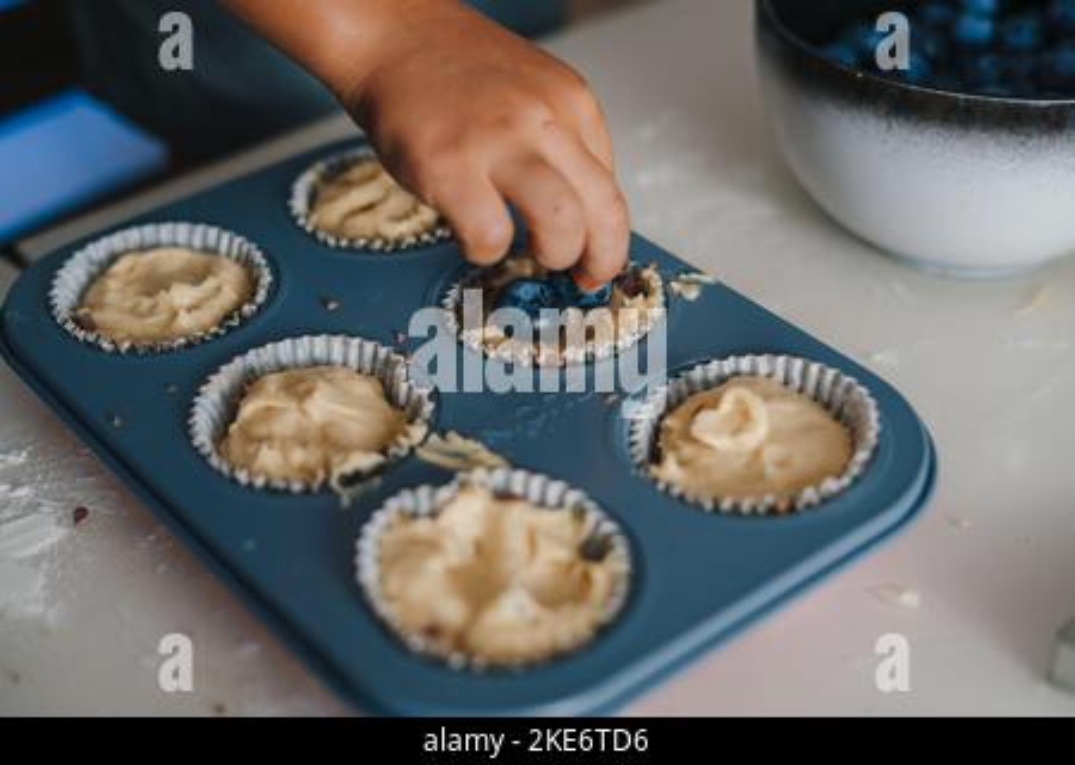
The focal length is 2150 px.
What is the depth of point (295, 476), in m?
0.586
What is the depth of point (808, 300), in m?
0.686
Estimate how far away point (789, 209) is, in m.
0.729
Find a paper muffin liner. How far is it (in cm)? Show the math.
Position in the image: (495, 486)
Edges: (354, 562), (627, 541)
Span in pixels = √((627 − 354)² + (562 − 541)²) = 274 px
True span ≈ 7.2 cm
Depth = focal length × true span / span in pixels = 2150 × 7.2 / 274 = 56.5 cm
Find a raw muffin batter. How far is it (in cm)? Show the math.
Position in the image: (498, 577)
Edges: (381, 570), (615, 589)
Span in pixels = √((615 − 381)² + (589 − 570)²) = 235 px
True span ≈ 6.0 cm
Depth = focal length × true span / span in pixels = 2150 × 6.0 / 235 = 54.9 cm
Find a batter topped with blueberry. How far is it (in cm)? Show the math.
Position in the image: (557, 311)
Edges: (455, 316), (662, 309)
Span in pixels = √((662 − 455)² + (316 − 309)²) = 207 px
True span ≈ 6.1 cm
Depth = focal length × true span / span in pixels = 2150 × 6.1 / 207 = 63.4 cm
